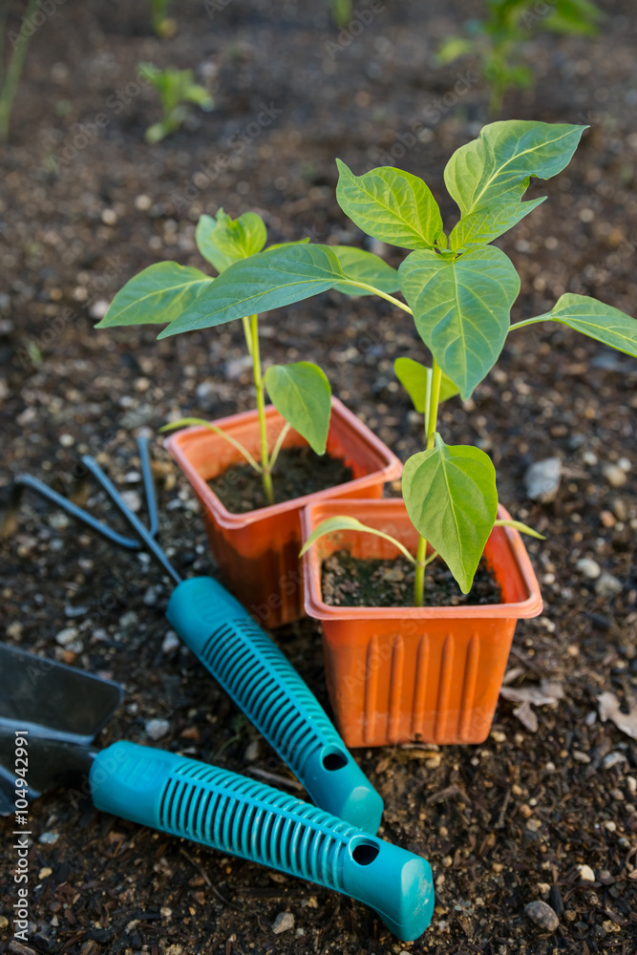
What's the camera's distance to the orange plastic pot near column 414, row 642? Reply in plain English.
That's 39.7cm.

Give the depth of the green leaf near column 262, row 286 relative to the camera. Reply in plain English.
34.6cm or so.

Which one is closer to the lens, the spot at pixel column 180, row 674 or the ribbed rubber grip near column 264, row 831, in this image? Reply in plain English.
The ribbed rubber grip near column 264, row 831, I think.

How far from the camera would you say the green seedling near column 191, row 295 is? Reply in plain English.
That's 40.2cm.

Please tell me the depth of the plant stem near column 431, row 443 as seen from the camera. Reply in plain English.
Looks like 38.5cm.

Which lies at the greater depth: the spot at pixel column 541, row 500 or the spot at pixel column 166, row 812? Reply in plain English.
The spot at pixel column 541, row 500 is further.

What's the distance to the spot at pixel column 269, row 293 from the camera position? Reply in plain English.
It's 34.4cm away.

